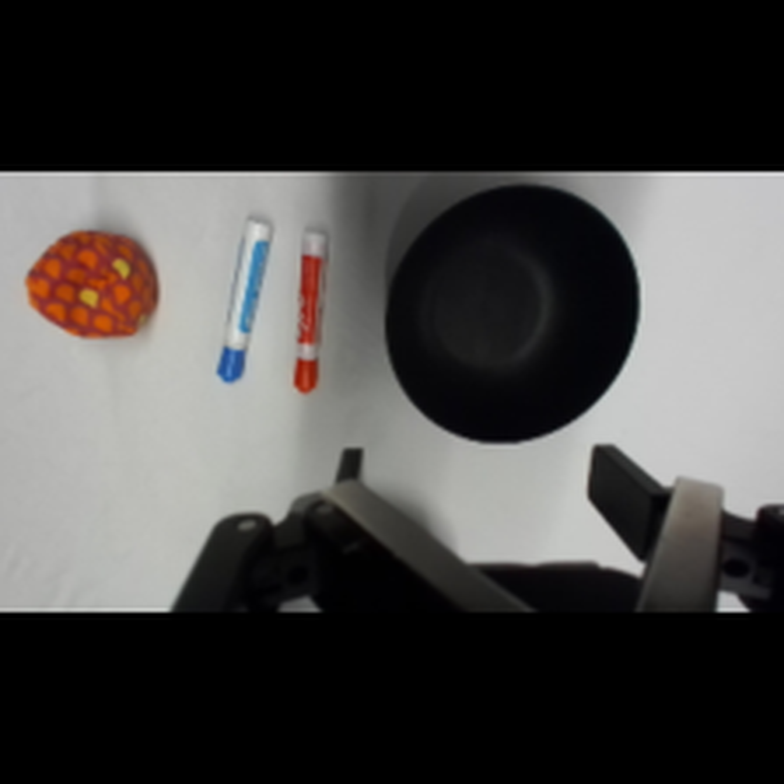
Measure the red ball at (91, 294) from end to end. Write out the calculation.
Physical span ≈ 6.8 cm
Endpoints: (91, 232), (91, 337)
Apparent span = 337 - 232 = 105 px
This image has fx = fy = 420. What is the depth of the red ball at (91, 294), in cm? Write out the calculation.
Depth = focal length · physical span / apparent span = 420 · 6.8 / 105 = 27.2 cm
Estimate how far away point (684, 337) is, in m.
0.365
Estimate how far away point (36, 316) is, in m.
0.315
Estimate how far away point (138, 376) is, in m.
0.335
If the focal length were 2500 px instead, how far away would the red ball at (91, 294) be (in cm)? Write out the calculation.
Depth = focal length · physical span / apparent span = 2500 · 6.8 / 105 = 161.9 cm
